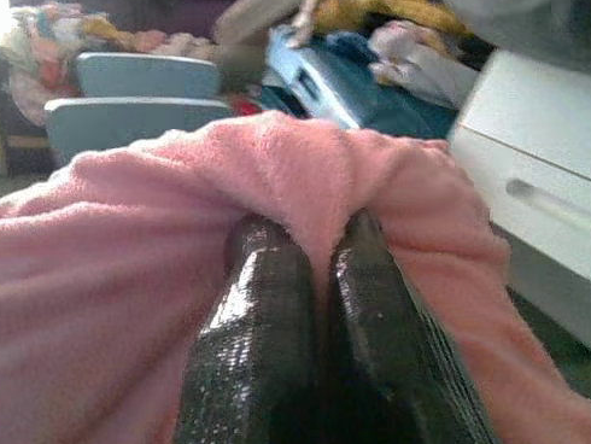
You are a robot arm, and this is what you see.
Q: When you look at this photo, can you tell me which of the two, the spot at pixel 87,209 or the spot at pixel 44,384, is positioned farther away from the camera that took it?
A: The spot at pixel 87,209
Q: What's the range from the camera to the spot at pixel 461,204? A rough figure will do.
A: About 13 cm
Q: depth from camera for the spot at pixel 533,340
A rough figure will do.
A: About 11 cm
Q: Is the spot at pixel 583,203 in front of the spot at pixel 322,12, as seen from the camera?
A: Yes
Q: How far is it from the spot at pixel 82,272 over to the spot at pixel 461,204? A rough figure will do.
A: About 9 cm
Q: Estimate the camera's range to the spot at pixel 82,272. A rough figure will do.
A: About 10 cm
